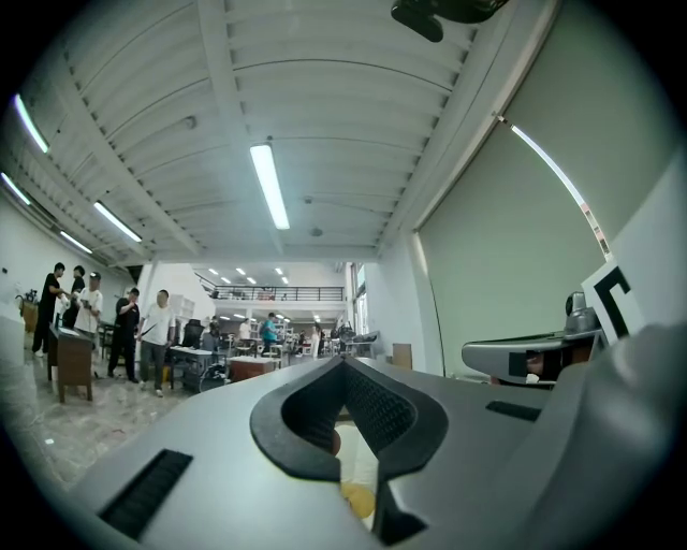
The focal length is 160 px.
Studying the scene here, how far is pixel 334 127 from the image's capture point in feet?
3.72

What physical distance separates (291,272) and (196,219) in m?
3.30

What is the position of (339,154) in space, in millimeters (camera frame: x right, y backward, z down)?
(-35, -1399, -1240)

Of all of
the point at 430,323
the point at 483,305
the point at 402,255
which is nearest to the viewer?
the point at 483,305

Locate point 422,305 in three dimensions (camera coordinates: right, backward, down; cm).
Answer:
(95.0, -182.0, 34.0)

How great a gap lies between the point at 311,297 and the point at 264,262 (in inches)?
91.48

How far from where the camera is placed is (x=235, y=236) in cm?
255.7

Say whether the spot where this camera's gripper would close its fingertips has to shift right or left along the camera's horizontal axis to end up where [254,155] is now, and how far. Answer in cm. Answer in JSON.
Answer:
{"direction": "left", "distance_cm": 72.4}

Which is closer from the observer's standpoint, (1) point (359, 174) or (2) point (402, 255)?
(1) point (359, 174)

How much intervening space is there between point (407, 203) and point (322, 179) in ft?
3.55

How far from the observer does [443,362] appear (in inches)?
62.54

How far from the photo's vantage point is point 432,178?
146.4 centimetres

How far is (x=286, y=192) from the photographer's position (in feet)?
5.98

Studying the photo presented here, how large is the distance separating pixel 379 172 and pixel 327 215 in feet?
3.12

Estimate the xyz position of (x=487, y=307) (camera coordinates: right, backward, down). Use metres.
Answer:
(1.231, -1.099, 0.259)

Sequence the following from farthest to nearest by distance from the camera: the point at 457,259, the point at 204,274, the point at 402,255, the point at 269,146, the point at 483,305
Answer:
the point at 204,274, the point at 402,255, the point at 457,259, the point at 483,305, the point at 269,146

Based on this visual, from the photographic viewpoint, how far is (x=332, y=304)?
16.405ft

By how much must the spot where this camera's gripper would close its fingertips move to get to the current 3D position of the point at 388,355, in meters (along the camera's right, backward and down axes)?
(0.792, -2.574, 1.338)

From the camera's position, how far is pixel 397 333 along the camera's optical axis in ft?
7.83

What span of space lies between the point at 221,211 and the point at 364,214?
6.904ft

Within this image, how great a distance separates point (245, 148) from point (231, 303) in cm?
490.7

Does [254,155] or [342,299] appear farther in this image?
[342,299]

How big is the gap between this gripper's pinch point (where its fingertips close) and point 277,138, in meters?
1.82

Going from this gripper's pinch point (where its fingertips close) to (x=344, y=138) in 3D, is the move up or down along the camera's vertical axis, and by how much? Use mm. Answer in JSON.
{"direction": "up", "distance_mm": 1354}

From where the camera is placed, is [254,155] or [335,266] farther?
[335,266]

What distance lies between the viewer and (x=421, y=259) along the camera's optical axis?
204.2 cm

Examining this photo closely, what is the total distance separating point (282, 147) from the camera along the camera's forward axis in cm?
127.3
